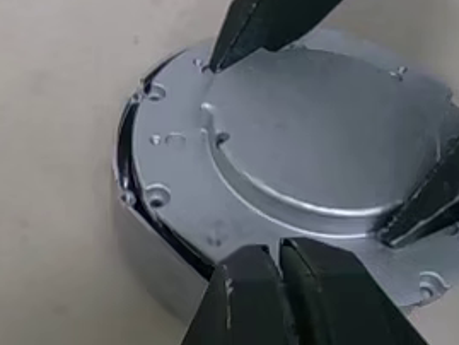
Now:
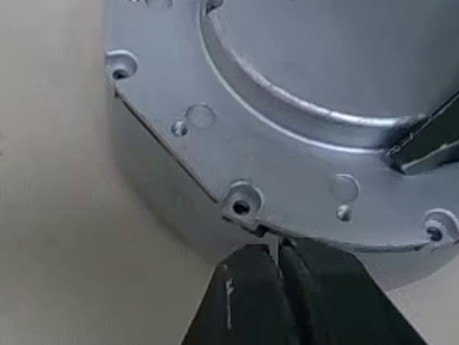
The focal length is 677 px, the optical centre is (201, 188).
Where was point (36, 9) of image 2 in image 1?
[58, 121]
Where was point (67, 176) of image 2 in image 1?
[78, 259]
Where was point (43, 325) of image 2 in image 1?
out of view
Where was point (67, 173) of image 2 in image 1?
[78, 256]
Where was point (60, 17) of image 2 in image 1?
[77, 129]
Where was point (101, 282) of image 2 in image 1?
out of view
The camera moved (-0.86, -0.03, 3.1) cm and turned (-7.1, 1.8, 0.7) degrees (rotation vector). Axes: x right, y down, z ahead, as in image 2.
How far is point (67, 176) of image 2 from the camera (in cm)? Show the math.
In image 1: (78, 259)
Lens distortion: small
With the camera's turn undone = (78, 259) rotated by (7.1, -1.8, -0.7) degrees = (57, 177)
Shift in x = 57 - 67 = -10 px
Pixels from centre = 57 - 201 = -144 px
Depth = (focal length * move right - pixels from centre * move ahead) / shift = (677 * (-0.86) - (-144) * 3.1) / (-10) = (-582.22 - (-446.4)) / (-10) = -135.82 / (-10) = 13.6 cm
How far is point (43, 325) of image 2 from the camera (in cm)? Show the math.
In image 1: out of view, so can't triangulate
Depth by eye ≈ 12.0 cm
